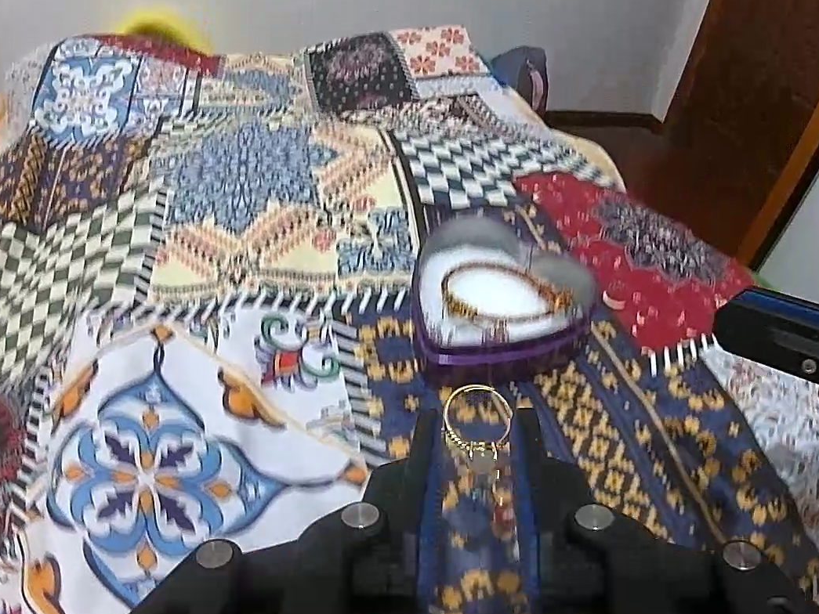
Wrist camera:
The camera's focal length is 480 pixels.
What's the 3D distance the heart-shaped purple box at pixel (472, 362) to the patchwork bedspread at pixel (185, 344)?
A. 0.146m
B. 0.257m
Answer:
A.
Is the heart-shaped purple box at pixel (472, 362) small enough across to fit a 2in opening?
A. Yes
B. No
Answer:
B.
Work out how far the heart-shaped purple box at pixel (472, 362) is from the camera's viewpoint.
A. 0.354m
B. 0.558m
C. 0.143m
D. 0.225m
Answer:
D.
